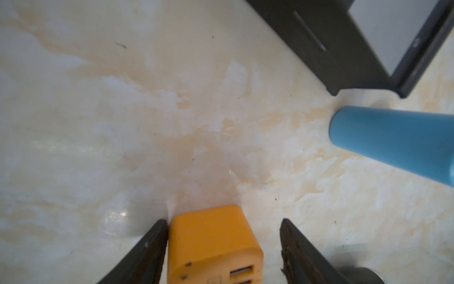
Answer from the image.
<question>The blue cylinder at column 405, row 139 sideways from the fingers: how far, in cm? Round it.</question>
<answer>Something like 9 centimeters to the right.</answer>
